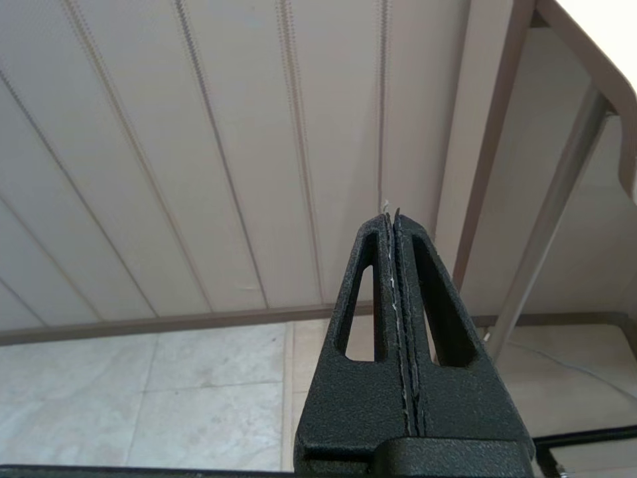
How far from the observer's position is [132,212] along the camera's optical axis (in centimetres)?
82.8

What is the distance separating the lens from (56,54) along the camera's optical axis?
604 millimetres

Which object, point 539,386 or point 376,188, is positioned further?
point 539,386

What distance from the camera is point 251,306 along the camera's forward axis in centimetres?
106.5

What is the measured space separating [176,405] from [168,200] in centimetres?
44.4

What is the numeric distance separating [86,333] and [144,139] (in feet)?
2.10

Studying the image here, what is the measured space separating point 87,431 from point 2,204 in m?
0.48

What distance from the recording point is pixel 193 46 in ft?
1.92

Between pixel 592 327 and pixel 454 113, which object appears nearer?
pixel 454 113

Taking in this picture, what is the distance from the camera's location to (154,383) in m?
0.97

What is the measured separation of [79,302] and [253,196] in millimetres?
582

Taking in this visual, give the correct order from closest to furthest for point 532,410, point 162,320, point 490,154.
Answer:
1. point 490,154
2. point 532,410
3. point 162,320

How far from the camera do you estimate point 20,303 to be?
1084 millimetres

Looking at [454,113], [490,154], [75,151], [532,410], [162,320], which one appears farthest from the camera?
[162,320]

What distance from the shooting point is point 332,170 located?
731 millimetres

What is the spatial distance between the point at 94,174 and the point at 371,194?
476 millimetres

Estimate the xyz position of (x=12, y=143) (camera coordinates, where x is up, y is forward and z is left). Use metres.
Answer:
(0.151, 0.720, 0.483)

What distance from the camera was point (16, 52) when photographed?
606 mm

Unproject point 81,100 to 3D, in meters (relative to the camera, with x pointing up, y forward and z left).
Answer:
(0.201, 0.655, 0.342)

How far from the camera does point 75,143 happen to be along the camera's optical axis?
2.341 ft

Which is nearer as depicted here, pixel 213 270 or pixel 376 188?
pixel 376 188

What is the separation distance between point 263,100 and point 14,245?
0.64 metres

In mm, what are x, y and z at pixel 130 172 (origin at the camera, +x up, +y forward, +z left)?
(112, 756, 316)
